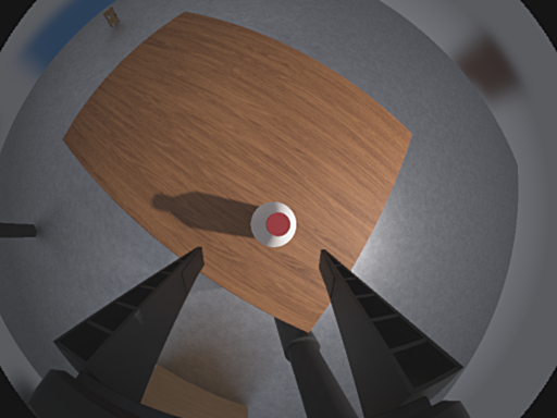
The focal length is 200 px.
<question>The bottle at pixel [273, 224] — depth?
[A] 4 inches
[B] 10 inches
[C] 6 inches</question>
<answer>B</answer>
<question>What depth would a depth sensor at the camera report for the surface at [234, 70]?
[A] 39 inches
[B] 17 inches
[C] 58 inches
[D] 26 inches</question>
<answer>B</answer>
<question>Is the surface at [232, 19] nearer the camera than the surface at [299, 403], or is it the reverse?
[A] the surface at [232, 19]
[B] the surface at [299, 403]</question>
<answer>B</answer>
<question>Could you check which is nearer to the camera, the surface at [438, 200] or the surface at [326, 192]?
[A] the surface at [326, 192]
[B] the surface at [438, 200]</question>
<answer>A</answer>
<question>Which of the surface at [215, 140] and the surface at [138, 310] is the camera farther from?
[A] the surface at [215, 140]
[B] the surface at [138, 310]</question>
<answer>A</answer>
